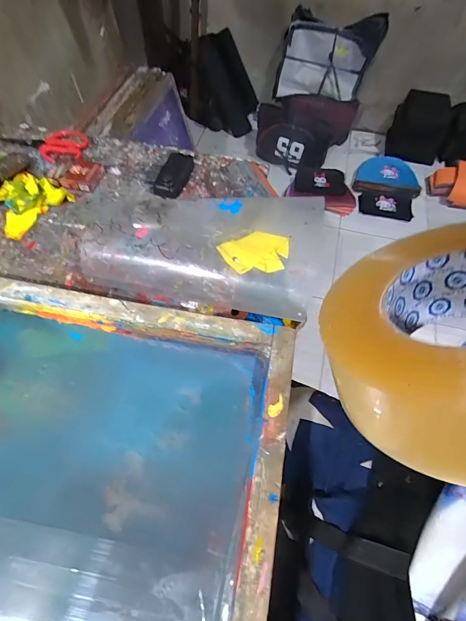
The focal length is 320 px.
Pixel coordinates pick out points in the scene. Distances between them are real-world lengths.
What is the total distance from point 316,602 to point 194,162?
71.0cm

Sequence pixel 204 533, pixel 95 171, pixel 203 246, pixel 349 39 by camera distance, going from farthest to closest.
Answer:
pixel 349 39 → pixel 95 171 → pixel 203 246 → pixel 204 533

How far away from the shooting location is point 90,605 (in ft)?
0.996

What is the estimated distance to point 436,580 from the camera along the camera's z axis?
0.952 feet

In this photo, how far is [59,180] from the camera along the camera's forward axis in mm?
595

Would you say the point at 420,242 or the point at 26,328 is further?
the point at 26,328

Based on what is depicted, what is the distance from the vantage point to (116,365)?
0.429m

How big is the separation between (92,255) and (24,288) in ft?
0.351

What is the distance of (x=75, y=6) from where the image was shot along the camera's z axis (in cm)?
79.2

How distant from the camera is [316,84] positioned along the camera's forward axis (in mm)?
1418

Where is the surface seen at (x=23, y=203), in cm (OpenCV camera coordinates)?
(-35.2, -17.9, 55.1)

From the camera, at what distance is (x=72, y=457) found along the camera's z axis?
36.8 cm

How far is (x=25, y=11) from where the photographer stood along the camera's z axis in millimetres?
688

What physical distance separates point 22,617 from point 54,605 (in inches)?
1.12

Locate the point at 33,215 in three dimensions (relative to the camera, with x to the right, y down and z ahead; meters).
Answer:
(-0.342, -0.161, 0.560)

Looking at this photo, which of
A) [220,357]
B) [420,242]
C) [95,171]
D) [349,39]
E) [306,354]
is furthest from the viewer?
[349,39]

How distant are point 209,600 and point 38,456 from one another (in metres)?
0.242

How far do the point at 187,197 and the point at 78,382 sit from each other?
1.219ft

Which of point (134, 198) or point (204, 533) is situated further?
point (134, 198)

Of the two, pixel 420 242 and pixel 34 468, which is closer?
pixel 420 242

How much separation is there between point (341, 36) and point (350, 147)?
1.468 ft

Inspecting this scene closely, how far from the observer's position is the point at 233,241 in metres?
0.539

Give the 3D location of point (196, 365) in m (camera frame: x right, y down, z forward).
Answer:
(-0.048, 0.075, 0.431)
